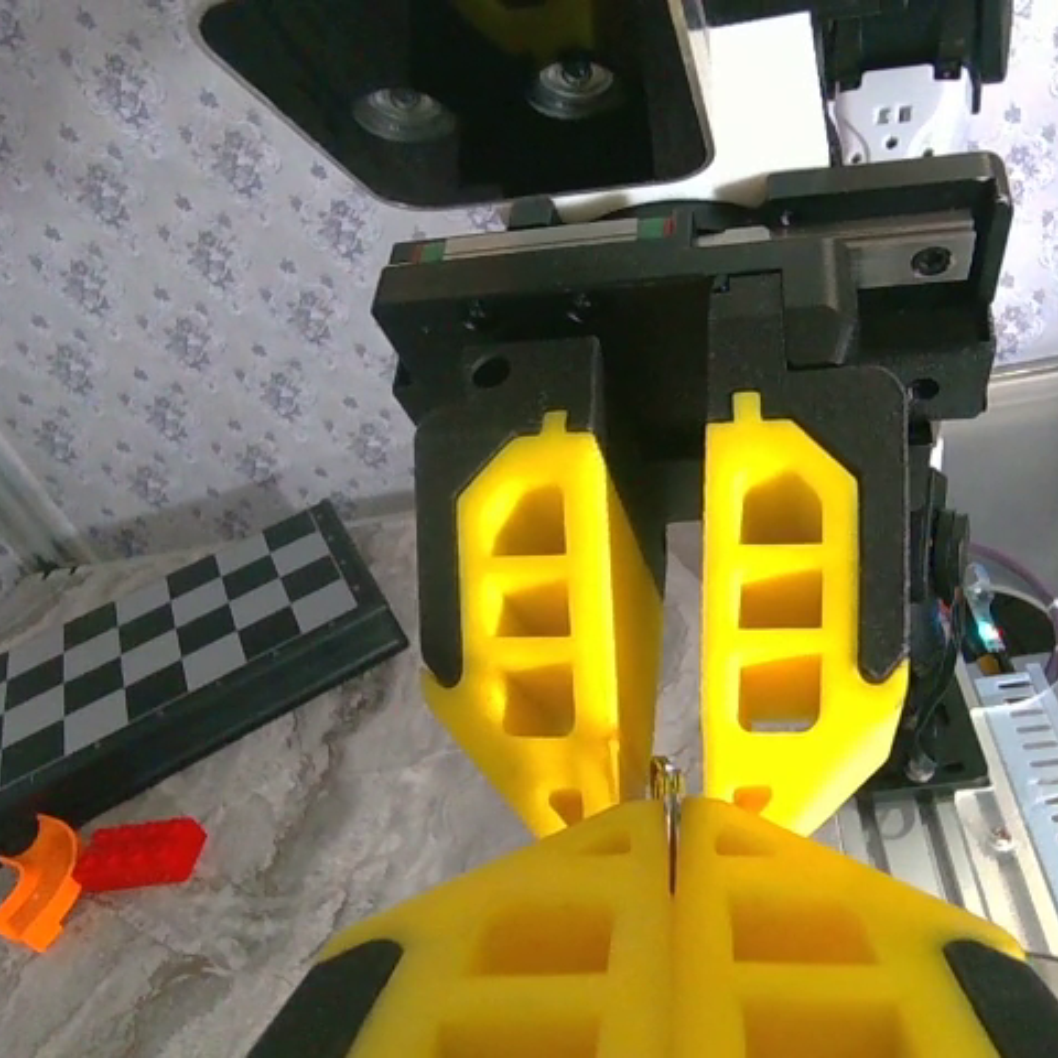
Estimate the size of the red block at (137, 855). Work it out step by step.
True span ≈ 7.0 cm
Edge pixels: (78, 862), (201, 848)
Apparent span = √((201 - 78)² + (862 - 848)²) = 124 px
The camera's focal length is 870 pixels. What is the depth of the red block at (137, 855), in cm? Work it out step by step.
Distance = focal length · true span / apparent span = 870 · 7.0 / 124 = 49.1 cm
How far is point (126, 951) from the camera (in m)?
0.469
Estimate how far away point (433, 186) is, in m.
0.113
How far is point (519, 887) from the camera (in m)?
0.072
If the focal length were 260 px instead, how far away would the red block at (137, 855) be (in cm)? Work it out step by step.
Distance = focal length · true span / apparent span = 260 · 7.0 / 124 = 14.7 cm
